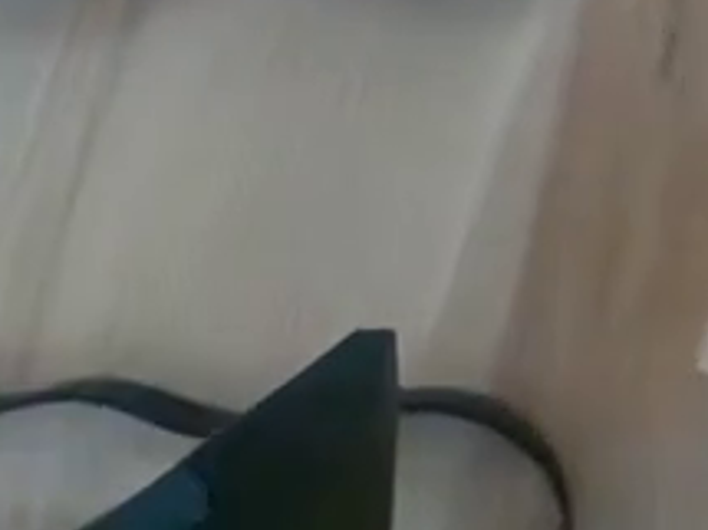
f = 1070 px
Let me know the depth of the surface at [637, 113]. Tell me briefly.
17.5 centimeters from the camera.
What's the distance from my viewpoint to the surface at [380, 113]? Tell me briefly.
It's 18.1 centimeters away.
Depth of the surface at [568, 472] from the viewer? Tell me briefly.
The depth is 18.2 centimeters.
What depth does the camera see the surface at [689, 475] at? Tell me briefly.
It's 17.9 centimeters away.
Measure the surface at [380, 113] to the surface at [689, 475], straight line. Tell me briefly.
Somewhere around 8.1 centimeters.
Compute the norm of the vector from the surface at [159, 146] to the surface at [568, 472]. Tell me briefly.
My estimate is 9.0 centimeters.
